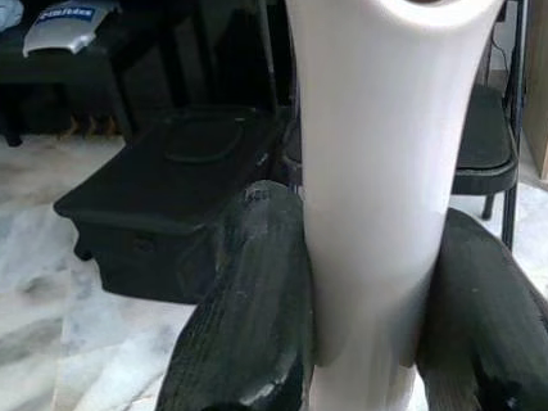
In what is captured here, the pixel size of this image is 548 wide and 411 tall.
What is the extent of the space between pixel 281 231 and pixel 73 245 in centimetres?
134.6

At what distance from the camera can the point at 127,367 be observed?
1024 millimetres

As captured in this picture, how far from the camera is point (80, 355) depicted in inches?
41.94

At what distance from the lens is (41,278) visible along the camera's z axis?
1.256m

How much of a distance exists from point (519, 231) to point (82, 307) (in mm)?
974

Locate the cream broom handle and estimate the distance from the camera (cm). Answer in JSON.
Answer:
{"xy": [376, 140], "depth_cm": 6.2}

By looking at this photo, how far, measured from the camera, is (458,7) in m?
0.058

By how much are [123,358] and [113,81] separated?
1.998ft

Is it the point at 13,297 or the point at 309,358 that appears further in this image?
the point at 13,297

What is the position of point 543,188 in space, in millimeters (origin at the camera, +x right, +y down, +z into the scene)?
(672, -43, 1250)

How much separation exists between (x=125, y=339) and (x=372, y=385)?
106.5cm

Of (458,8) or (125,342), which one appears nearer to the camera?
(458,8)

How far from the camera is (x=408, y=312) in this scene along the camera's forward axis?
0.078 m

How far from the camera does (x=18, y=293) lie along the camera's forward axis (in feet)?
4.030

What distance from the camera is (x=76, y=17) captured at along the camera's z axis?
1233mm

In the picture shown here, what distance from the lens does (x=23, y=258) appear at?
51.91 inches

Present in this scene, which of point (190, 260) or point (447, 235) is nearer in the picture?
point (447, 235)

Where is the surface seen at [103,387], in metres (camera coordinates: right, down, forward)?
(-0.310, 0.332, 1.000)
